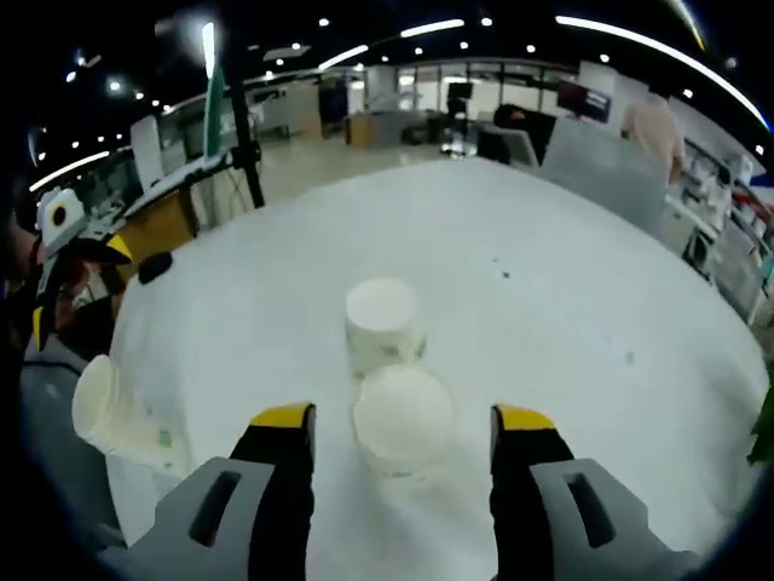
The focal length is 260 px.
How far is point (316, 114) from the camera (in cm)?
417.1
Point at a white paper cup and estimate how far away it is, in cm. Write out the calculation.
Location: (385, 333)
Opposite edges: (346, 333), (418, 318)
Apparent size = √((418 − 346)² + (333 − 318)²) = 74 px
True size ≈ 4.8 cm
Depth = focal length × true size ÷ apparent size = 260 × 4.8 ÷ 74 = 16.9 cm
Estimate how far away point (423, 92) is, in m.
4.07
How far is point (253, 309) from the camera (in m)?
0.28
